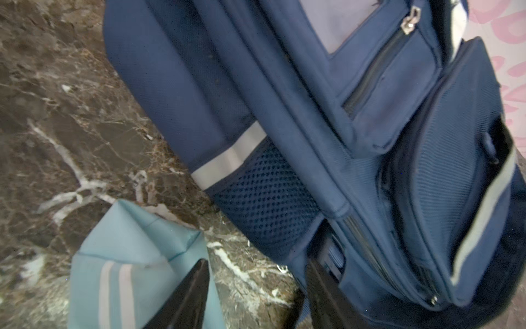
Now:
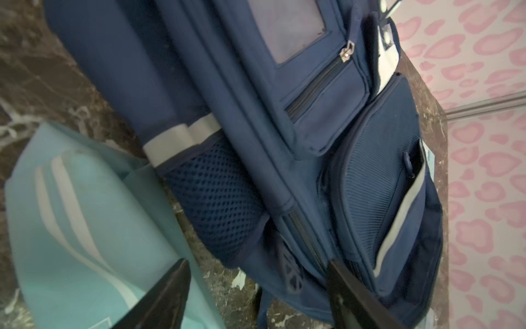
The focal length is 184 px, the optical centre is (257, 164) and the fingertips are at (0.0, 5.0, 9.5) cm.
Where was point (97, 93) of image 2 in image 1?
[156, 155]
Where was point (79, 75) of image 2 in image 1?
[143, 140]
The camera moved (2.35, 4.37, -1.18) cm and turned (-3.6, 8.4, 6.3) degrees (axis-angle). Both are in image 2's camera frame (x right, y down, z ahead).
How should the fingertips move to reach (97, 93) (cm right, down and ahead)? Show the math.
Match in image 1: (156, 155)
Lens distortion: small
Without the rotation = (156, 155) rotated by (3.6, -8.4, -6.3) degrees = (116, 156)
Shift in y = 156 - 93 = 63 px
Pixels from centre = 156 - 164 = -8 px
Depth = (focal length * move down - pixels from centre * move ahead) / shift = (184 * 4.37 - (-8) * (-1.18)) / 63 = (804.08 - 9.44) / 63 = 794.64 / 63 = 12.6 cm
Right of the camera: about -10.9 cm
Down from the camera: about -4.6 cm
Offset = (right, down, depth) - fingertips = (-10.9, -4.6, 12.6) - (0.0, 5.0, 9.5) = (-10.9, -9.6, 3.1) cm
Would closing now pinch that exact spot? no
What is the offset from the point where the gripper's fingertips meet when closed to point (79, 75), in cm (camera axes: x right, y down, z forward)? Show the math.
Match in image 1: (143, 140)
Lens distortion: small
Without the rotation = (143, 140) rotated by (3.6, -8.4, -6.3) degrees = (97, 141)
Shift in y = 141 - 75 = 66 px
Pixels from centre = 141 - 164 = -23 px
Depth = (focal length * move down - pixels from centre * move ahead) / shift = (184 * 4.37 - (-23) * (-1.18)) / 66 = (804.08 - 27.14) / 66 = 776.94 / 66 = 11.8 cm
Right of the camera: about -11.4 cm
Down from the camera: about -5.3 cm
Offset = (right, down, depth) - fingertips = (-11.4, -5.3, 11.8) - (0.0, 5.0, 9.5) = (-11.4, -10.3, 2.3) cm
Would closing now pinch that exact spot? no
